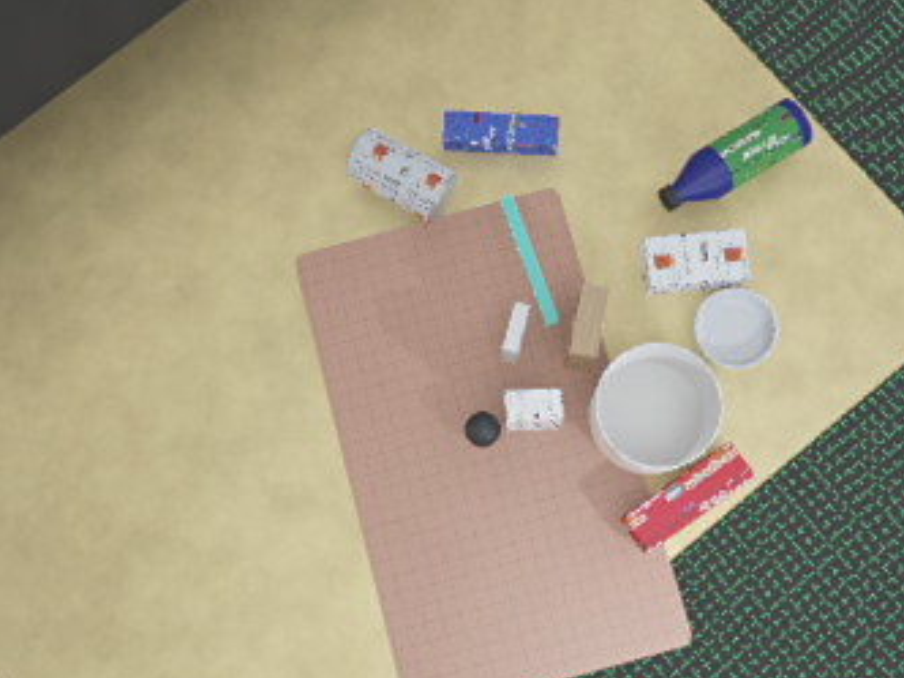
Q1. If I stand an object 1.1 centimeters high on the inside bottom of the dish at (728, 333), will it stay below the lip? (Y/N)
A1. Y

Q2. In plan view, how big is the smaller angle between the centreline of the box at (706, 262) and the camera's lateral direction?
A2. roughly 5 degrees

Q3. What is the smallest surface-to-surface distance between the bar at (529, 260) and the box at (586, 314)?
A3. roughly 1.6 centimeters

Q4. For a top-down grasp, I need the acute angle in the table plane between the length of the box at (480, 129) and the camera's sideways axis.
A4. roughly 4 degrees

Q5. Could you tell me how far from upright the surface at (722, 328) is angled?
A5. roughly 90 degrees

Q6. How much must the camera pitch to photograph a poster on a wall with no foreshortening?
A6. roughly 78 degrees

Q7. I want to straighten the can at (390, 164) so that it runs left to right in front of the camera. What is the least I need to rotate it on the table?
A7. roughly 31 degrees

